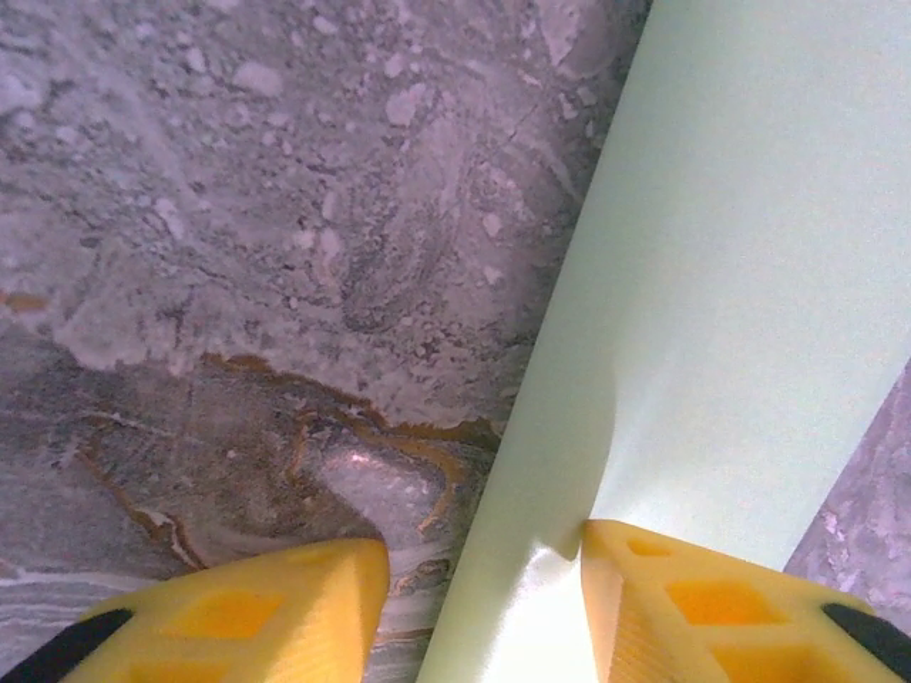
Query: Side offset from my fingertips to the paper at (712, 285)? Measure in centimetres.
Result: right: 3.9
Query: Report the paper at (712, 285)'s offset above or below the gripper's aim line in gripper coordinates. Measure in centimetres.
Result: up: 4.1
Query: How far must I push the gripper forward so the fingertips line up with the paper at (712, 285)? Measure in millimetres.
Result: 16
